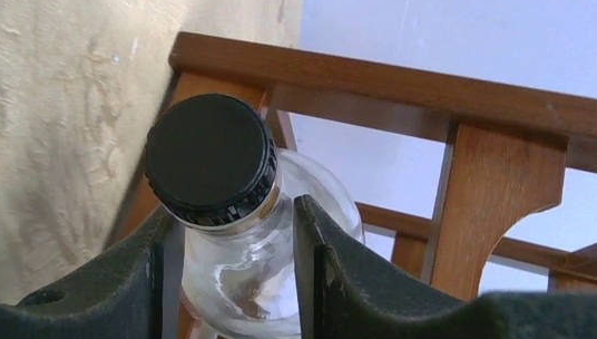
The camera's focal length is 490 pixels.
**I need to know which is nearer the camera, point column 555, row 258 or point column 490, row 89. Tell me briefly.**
Going with point column 490, row 89.

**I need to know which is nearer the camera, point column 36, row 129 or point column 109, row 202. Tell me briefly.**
Going with point column 36, row 129.

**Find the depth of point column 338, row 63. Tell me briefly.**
Depth: 0.186 metres.

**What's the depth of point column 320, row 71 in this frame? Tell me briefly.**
0.187 metres or so.

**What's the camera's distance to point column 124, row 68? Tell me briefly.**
The camera is 0.163 metres from point column 124, row 68.

